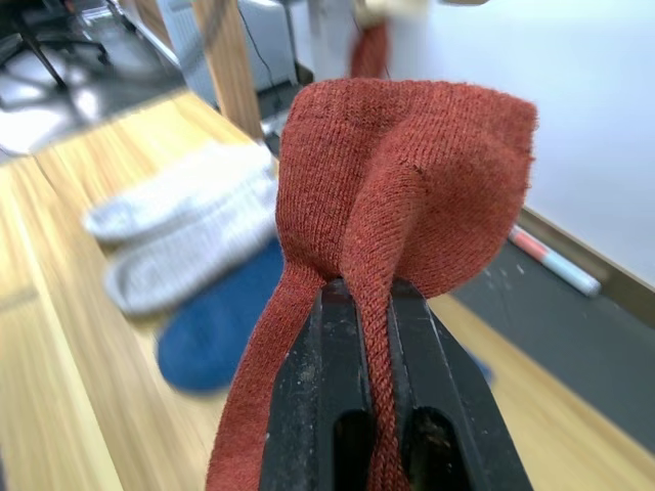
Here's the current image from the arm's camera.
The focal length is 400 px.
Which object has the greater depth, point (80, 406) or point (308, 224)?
point (80, 406)

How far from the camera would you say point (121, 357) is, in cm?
30

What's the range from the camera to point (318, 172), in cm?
10

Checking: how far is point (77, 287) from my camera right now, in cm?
35

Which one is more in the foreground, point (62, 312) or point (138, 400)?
point (138, 400)

